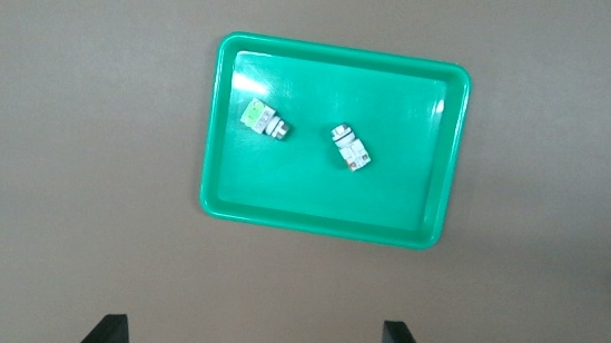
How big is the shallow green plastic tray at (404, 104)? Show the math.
Real span: about 33.6 cm
Opposite edges: (209, 122), (455, 159)
Span in the image = sqrt((455 - 209)^2 + (159 - 122)^2) = 249 px
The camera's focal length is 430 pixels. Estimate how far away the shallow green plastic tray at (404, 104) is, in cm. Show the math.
Distance from the camera = focal length * real span / span in the image = 430 * 33.6 / 249 = 58.0 cm
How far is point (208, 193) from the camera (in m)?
0.609
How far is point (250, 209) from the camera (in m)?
0.617
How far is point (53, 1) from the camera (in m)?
0.590
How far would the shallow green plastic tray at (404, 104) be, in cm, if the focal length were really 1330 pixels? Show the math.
Distance from the camera = focal length * real span / span in the image = 1330 * 33.6 / 249 = 179.5 cm
